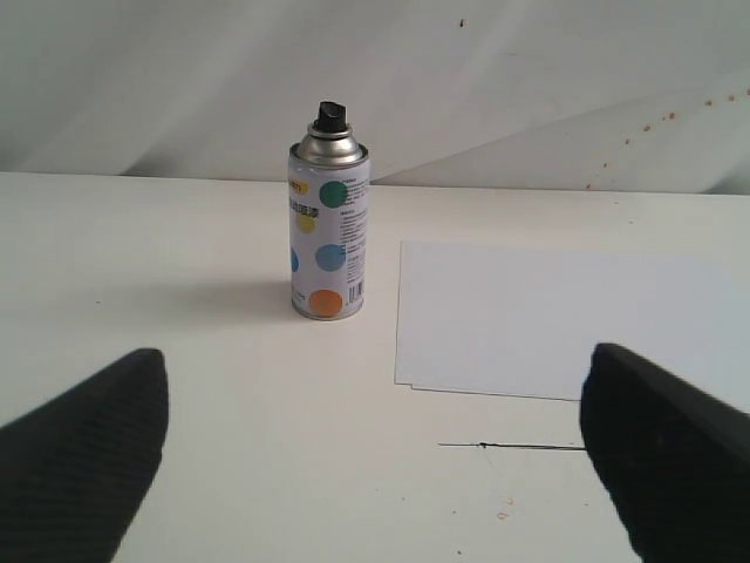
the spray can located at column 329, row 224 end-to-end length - 169 mm
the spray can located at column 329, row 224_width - 58 mm
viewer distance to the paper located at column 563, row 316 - 479 mm
